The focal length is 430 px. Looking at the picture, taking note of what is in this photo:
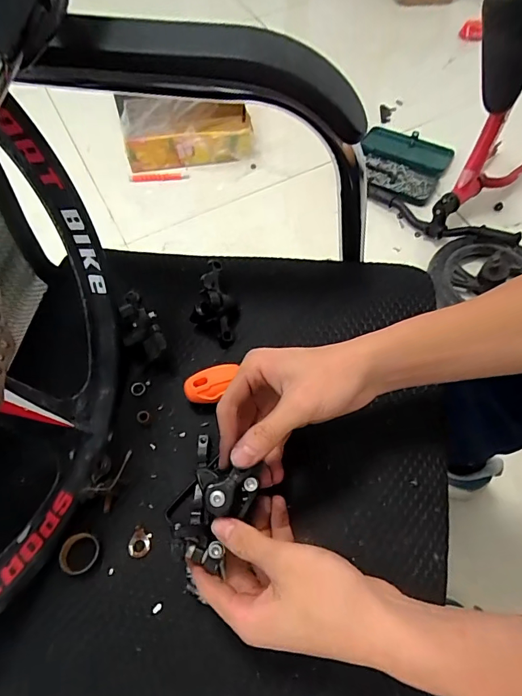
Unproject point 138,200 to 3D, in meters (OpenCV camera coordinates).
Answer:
(-0.341, -0.403, 1.227)

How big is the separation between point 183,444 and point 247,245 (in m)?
0.861

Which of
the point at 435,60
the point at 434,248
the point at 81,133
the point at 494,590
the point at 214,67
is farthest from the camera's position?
the point at 435,60

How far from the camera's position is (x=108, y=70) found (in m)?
0.346

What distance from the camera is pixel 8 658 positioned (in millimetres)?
302

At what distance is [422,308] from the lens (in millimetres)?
450

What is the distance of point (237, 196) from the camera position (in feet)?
3.962

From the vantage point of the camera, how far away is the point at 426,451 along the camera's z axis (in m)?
0.367

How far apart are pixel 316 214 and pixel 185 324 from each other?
844mm

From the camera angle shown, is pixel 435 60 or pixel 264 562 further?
pixel 435 60

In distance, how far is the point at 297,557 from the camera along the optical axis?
24.0 cm

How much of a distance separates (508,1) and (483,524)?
2.897ft

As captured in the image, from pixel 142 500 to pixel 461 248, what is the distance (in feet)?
3.139

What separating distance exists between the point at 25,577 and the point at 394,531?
292mm

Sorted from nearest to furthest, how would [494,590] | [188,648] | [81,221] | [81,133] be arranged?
[188,648] < [81,221] < [494,590] < [81,133]

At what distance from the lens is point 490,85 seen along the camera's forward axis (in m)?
0.874

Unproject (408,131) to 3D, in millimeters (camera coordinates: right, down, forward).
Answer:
(419, -606, 1293)

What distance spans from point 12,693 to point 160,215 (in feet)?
3.768

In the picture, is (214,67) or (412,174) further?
(412,174)

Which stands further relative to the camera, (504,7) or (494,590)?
(504,7)

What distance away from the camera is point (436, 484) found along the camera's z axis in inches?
13.99

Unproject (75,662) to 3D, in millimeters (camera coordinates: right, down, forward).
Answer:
(-141, 239, 298)

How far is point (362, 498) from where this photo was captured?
347 mm
